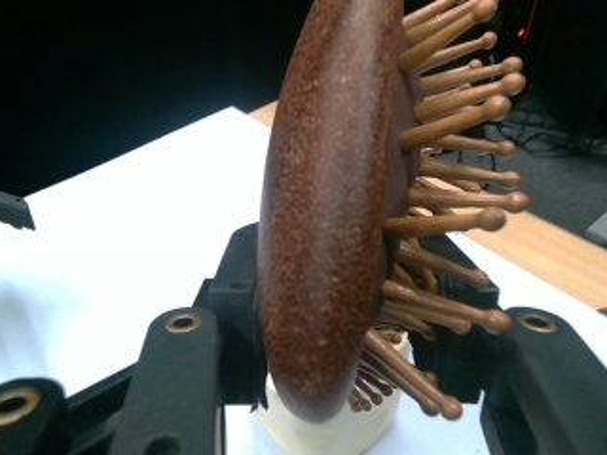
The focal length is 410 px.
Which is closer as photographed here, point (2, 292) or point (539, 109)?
point (2, 292)

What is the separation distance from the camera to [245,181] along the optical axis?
49.4cm

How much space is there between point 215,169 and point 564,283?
394 mm

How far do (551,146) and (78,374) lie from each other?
185.3cm

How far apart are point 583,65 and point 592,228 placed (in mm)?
597

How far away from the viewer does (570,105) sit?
5.096 feet

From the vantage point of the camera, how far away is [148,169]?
527 millimetres

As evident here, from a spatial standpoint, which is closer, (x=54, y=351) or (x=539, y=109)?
(x=54, y=351)

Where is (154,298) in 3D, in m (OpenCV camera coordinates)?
(-0.136, 0.065, 0.375)

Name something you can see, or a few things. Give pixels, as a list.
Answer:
- hairbrush (329, 217)

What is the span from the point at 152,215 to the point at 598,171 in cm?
167.6

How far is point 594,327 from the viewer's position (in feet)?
1.058

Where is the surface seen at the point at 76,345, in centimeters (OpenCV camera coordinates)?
(-19.1, 10.0, 34.4)

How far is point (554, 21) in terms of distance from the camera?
1.549 meters

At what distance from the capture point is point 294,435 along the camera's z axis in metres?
0.206

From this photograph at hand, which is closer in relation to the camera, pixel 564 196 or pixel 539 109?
pixel 564 196

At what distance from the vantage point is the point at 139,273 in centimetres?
39.8

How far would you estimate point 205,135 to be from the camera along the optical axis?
57.9 centimetres
